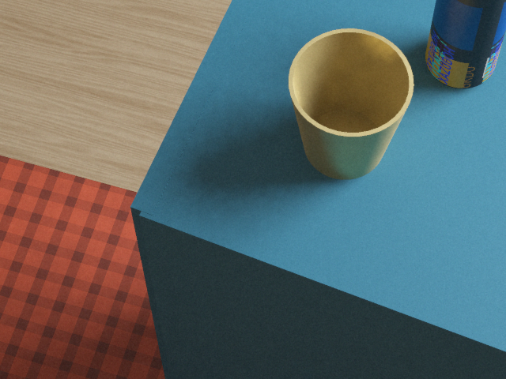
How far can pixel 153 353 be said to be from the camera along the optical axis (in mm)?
1789

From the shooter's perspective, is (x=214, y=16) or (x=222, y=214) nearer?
(x=222, y=214)

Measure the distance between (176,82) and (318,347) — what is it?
1959mm

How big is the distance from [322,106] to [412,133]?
2.75 inches

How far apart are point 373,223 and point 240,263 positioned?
99mm

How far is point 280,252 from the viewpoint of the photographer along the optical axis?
3.247 ft

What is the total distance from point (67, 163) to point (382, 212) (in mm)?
1987

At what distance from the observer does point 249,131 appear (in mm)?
1032

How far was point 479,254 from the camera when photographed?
0.988 m

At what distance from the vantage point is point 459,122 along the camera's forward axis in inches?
40.71

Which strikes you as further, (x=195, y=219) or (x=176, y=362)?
(x=176, y=362)

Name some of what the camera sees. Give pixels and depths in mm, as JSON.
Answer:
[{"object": "cup", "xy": [349, 99], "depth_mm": 1025}]

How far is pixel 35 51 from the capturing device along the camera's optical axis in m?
3.049

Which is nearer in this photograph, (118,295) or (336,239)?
(336,239)

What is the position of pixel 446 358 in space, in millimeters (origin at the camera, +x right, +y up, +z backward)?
(140, -122, -1011)

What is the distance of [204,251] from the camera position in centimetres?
101.4

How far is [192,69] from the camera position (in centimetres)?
302.6

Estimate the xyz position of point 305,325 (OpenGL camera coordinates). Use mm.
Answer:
(40, -104, -1066)
